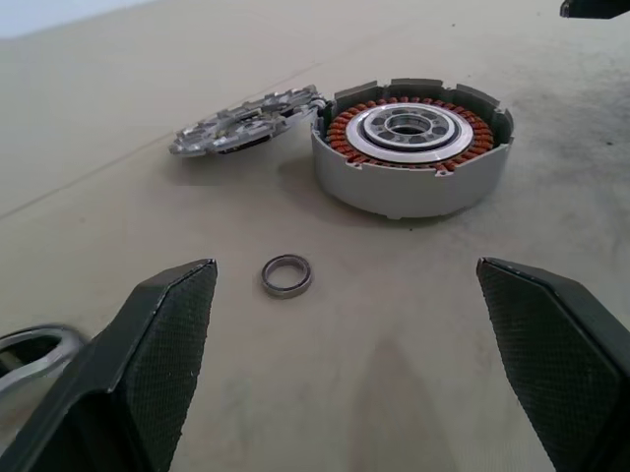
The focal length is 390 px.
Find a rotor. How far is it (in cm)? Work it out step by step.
Position in the image: (246, 121)
Opposite edges: (171, 151), (323, 97)
Apparent size = sqrt((323 - 171)**2 + (151 - 97)**2) = 161 px
True size ~ 8.8 cm
Distance = focal length * true size / apparent size = 390 * 8.8 / 161 = 21.3 cm
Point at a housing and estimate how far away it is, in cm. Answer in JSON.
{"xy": [410, 147], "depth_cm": 17.6}
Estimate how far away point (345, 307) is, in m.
0.143
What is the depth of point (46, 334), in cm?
12.8
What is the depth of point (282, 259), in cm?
16.1
